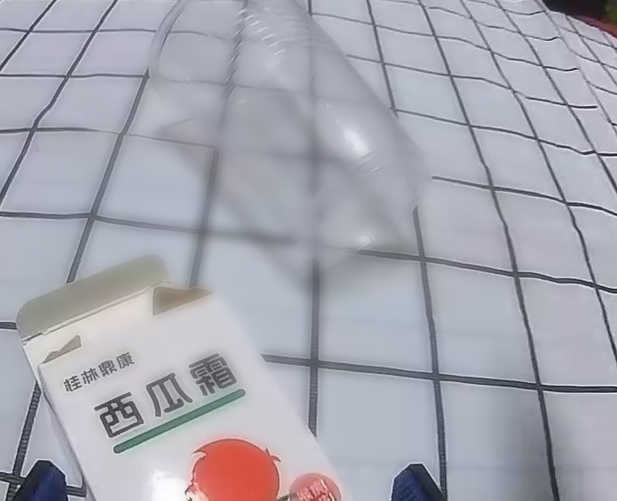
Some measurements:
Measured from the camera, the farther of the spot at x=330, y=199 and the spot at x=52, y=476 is the spot at x=330, y=199.
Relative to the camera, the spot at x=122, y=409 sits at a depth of 4.5 inches.
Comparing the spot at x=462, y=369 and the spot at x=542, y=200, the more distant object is the spot at x=542, y=200.
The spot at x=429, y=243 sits 8.1 inches from the camera.
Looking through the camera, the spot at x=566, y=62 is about 13.7 inches away.
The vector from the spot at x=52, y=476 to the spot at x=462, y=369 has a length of 5.0 inches.
